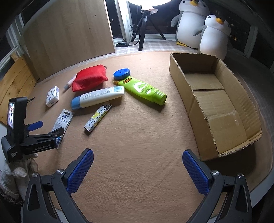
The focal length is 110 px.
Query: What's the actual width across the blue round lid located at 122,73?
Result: 5.0 cm
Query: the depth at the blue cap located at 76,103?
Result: 23.7 cm
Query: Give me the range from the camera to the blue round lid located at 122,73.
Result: 27.7 cm
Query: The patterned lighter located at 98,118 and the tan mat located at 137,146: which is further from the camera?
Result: The patterned lighter
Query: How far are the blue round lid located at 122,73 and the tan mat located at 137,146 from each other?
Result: 20.1 cm
